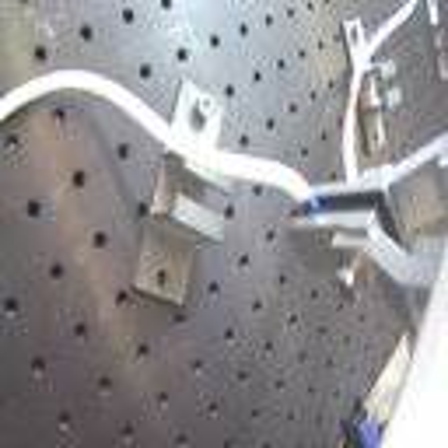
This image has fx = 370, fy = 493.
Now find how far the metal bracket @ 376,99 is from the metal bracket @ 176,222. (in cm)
21.7
